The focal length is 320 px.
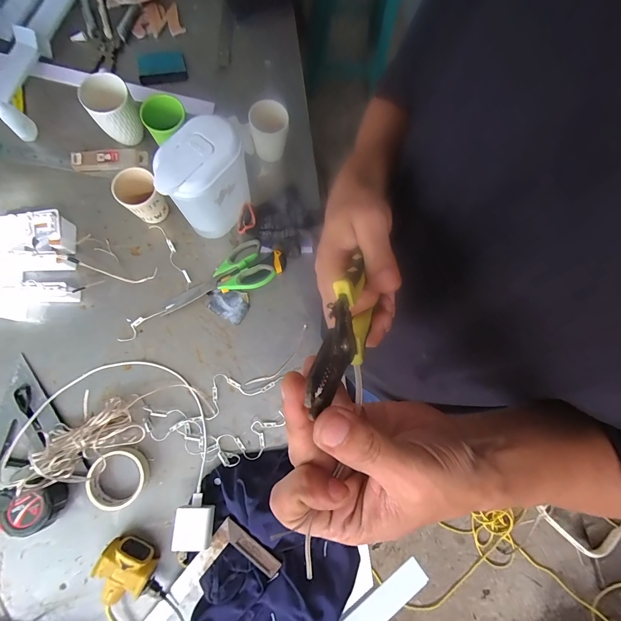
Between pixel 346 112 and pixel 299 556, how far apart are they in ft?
6.16

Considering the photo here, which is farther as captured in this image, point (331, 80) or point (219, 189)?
point (331, 80)

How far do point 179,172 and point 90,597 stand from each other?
0.69 m

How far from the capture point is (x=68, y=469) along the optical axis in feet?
1.67

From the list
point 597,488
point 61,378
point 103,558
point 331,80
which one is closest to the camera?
point 597,488

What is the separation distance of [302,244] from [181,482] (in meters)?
0.48

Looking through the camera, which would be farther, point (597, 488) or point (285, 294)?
point (285, 294)

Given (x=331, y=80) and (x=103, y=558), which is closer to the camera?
(x=103, y=558)

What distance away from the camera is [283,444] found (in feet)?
1.87

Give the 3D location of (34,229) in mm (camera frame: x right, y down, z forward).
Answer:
(-486, -142, 556)

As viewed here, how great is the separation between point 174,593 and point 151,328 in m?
0.43

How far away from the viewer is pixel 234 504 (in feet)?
1.68

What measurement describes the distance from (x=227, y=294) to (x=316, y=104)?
127.8cm

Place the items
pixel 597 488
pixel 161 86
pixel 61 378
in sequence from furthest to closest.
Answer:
1. pixel 161 86
2. pixel 61 378
3. pixel 597 488

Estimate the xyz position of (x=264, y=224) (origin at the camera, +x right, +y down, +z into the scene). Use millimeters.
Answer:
(-90, -169, 616)

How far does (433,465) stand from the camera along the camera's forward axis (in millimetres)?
154

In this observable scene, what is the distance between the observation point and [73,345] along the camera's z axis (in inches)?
22.77

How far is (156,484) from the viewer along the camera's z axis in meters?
0.54

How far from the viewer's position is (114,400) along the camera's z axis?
1.782ft

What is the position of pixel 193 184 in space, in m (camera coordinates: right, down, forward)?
(-0.164, -0.176, 0.440)

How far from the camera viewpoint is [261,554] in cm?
50.8

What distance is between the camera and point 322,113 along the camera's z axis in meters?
1.54

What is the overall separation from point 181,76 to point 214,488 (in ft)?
2.65
